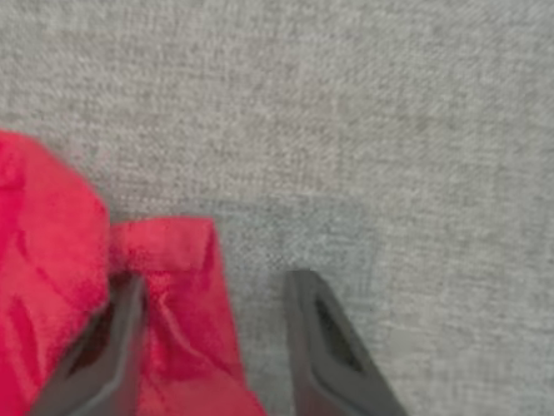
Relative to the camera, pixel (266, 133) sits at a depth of 4 inches.
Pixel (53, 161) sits 4 inches from the camera.
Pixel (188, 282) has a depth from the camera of 4 inches.
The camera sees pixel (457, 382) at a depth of 4 inches.
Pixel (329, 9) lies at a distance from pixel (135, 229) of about 2 inches.
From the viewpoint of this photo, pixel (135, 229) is 4 inches away.
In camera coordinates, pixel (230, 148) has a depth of 4 inches.
